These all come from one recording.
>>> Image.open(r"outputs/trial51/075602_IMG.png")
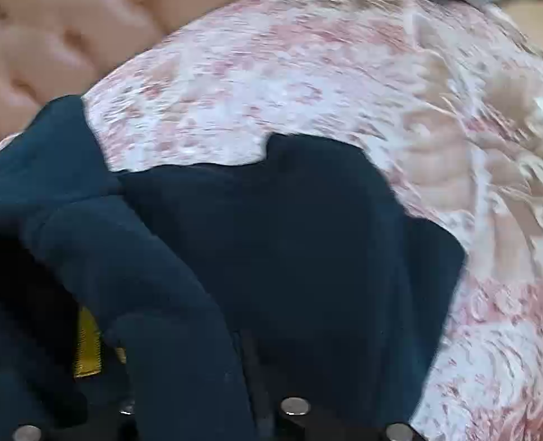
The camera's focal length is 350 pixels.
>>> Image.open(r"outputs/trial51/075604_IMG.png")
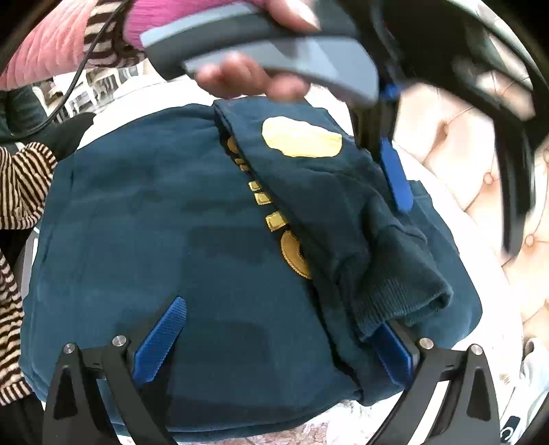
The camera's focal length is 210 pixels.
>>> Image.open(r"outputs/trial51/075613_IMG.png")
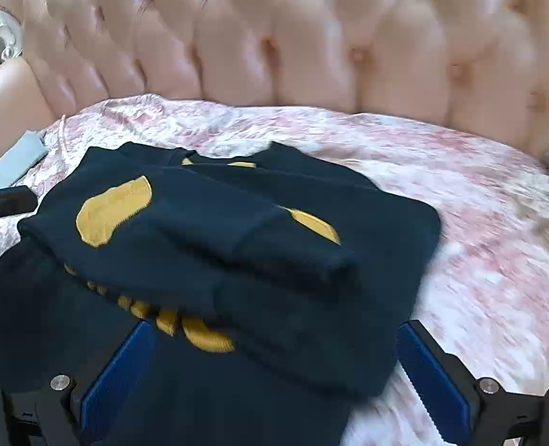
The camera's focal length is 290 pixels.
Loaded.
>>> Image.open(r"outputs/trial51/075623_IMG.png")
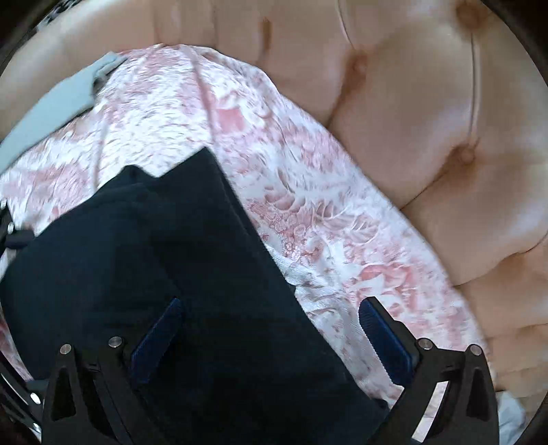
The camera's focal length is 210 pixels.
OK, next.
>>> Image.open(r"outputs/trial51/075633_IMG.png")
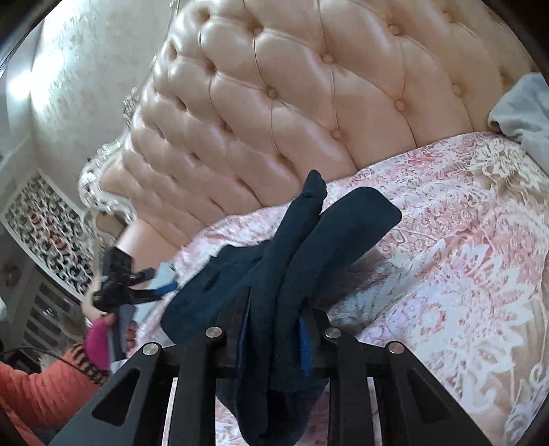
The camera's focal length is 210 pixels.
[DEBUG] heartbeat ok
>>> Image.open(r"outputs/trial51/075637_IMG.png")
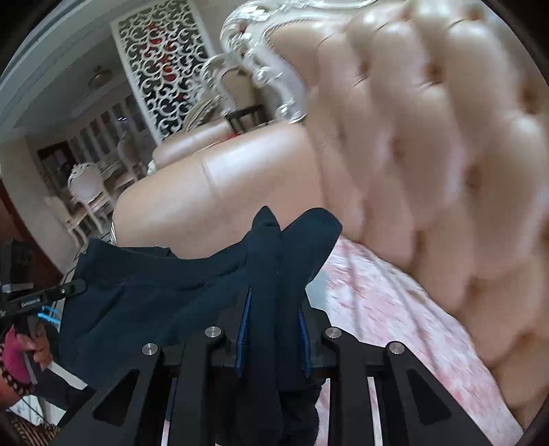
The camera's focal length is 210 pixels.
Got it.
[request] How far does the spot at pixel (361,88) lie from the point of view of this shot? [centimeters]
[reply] The camera is 24.5 cm from the spot at pixel (361,88).
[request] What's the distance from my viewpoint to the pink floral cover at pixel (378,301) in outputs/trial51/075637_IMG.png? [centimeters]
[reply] About 27.2 cm.
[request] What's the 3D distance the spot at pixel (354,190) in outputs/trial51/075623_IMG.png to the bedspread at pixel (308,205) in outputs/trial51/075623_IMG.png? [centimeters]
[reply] Somewhere around 5.6 cm.
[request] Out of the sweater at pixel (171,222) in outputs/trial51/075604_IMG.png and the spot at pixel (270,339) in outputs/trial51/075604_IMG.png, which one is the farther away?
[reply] The farther one is the sweater at pixel (171,222) in outputs/trial51/075604_IMG.png.
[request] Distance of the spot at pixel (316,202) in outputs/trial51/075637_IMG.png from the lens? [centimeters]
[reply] Around 42.8 cm.
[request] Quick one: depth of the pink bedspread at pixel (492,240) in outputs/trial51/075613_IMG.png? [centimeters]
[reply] The pink bedspread at pixel (492,240) in outputs/trial51/075613_IMG.png sits about 17.9 cm away.
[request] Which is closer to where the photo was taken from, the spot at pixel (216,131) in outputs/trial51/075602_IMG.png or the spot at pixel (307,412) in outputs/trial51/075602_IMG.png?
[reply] The spot at pixel (307,412) in outputs/trial51/075602_IMG.png is in front.
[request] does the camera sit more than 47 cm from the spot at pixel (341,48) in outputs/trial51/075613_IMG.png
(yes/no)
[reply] no
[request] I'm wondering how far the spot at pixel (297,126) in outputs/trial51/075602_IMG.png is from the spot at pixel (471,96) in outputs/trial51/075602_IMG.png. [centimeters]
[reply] Somewhere around 12.4 cm.
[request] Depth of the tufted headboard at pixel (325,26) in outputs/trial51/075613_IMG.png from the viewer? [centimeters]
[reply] Maybe 30.2 cm.
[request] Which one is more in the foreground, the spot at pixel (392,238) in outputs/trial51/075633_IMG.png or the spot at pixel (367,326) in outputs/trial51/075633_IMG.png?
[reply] Closer: the spot at pixel (367,326) in outputs/trial51/075633_IMG.png
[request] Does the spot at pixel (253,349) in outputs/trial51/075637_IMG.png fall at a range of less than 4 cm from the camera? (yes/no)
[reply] no
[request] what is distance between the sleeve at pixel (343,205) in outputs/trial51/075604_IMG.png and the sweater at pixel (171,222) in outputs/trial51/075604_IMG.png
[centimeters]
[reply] Estimated: 12.0 cm.
